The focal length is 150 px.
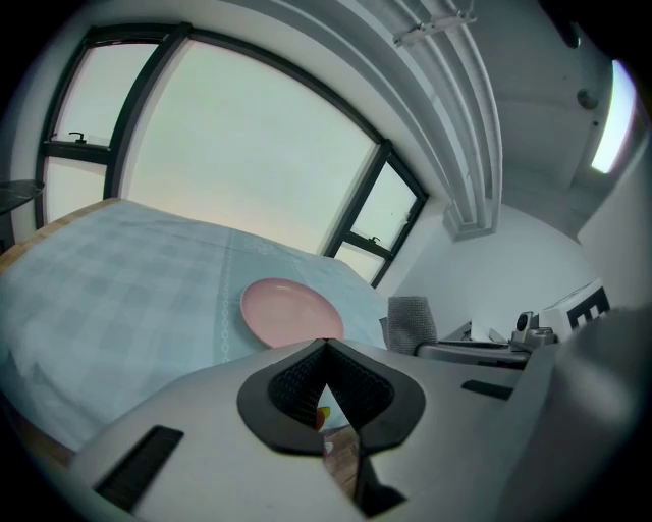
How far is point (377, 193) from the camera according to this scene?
1285 millimetres

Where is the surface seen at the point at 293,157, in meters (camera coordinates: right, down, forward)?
(-0.210, -0.699, 0.902)

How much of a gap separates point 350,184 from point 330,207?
261 millimetres

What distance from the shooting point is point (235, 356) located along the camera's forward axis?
0.207 m

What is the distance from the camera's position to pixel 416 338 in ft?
0.452

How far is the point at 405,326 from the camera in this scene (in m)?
0.145

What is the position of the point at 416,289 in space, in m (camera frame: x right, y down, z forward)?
(1.149, 0.341, 1.775)

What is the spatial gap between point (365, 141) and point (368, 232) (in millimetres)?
820

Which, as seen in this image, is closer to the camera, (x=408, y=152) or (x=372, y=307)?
(x=372, y=307)

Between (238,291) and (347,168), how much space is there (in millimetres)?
1173

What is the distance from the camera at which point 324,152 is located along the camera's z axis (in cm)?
96.6

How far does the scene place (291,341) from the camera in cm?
28.8

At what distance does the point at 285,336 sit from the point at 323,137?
47.32 inches

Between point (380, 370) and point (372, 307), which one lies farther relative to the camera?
point (372, 307)

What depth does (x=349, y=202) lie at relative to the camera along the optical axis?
1213 mm

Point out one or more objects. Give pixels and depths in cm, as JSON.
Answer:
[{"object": "grey cloth", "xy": [410, 324], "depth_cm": 14.3}, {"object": "plate", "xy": [290, 311], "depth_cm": 37.1}]

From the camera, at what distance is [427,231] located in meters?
1.509

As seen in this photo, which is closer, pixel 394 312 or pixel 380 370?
pixel 380 370
